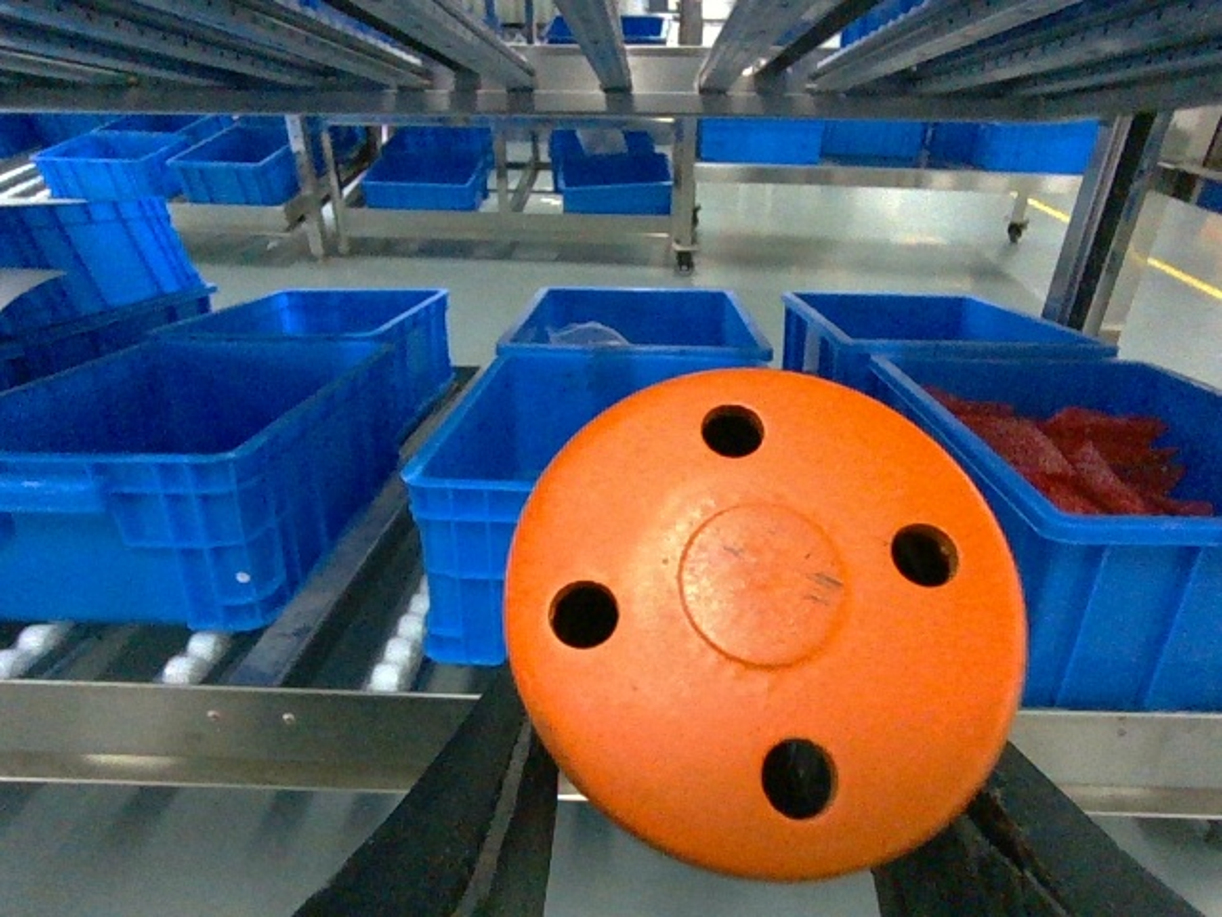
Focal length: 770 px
- the orange round holed cap at pixel (764,619)_width (metres): 0.045
- the orange round holed cap at pixel (764,619) depth value (metres): 0.065
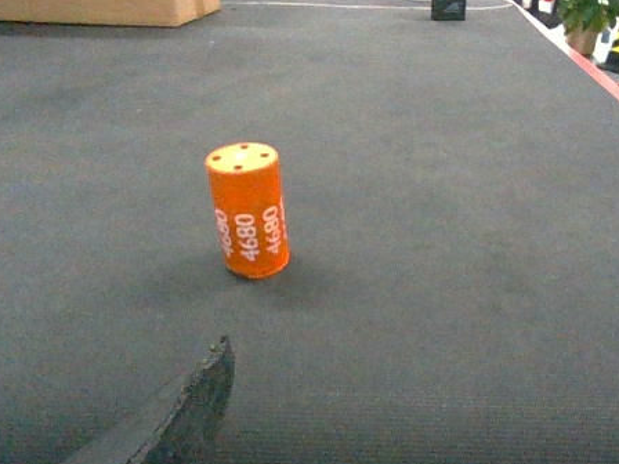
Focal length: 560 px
- the orange cap at pixel (249,210)_width (metres): 0.043
- the orange cap at pixel (249,210) depth value (metres): 0.343
